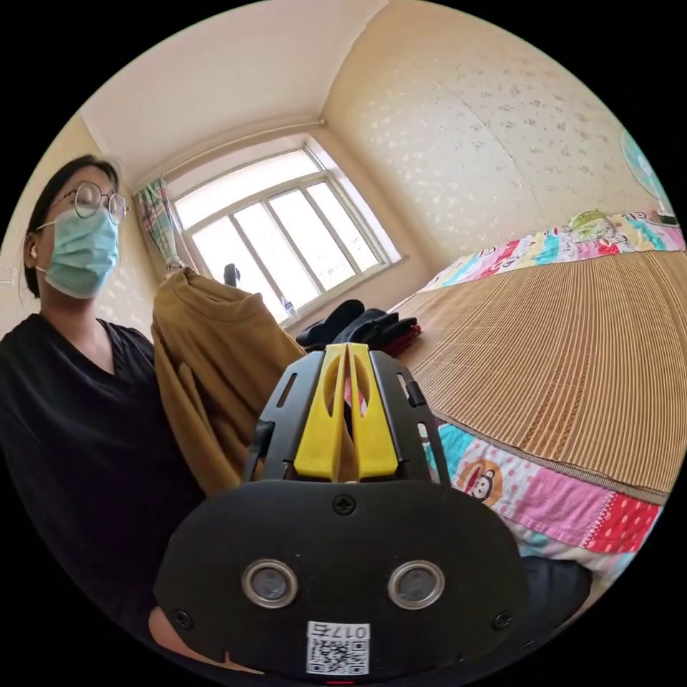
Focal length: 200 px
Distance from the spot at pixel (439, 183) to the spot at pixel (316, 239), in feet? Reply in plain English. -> The distance from the spot at pixel (316, 239) to the spot at pixel (439, 183) is 4.8 ft.
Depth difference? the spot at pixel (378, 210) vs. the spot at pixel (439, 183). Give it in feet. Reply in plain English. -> The depth of the spot at pixel (378, 210) minus the depth of the spot at pixel (439, 183) comes out to 2.1 ft.
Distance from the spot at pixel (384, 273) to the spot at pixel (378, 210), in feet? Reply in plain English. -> The spot at pixel (384, 273) lies at a distance from the spot at pixel (378, 210) of about 2.6 ft.
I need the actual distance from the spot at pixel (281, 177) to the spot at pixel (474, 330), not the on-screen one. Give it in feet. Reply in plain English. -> The distance from the spot at pixel (281, 177) to the spot at pixel (474, 330) is 9.1 ft.
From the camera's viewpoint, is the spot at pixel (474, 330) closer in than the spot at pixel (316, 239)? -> Yes
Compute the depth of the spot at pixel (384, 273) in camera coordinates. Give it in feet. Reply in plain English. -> The z-distance from the camera to the spot at pixel (384, 273) is 7.0 ft.
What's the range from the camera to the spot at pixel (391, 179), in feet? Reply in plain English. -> From the lens, the spot at pixel (391, 179) is about 5.8 ft away.
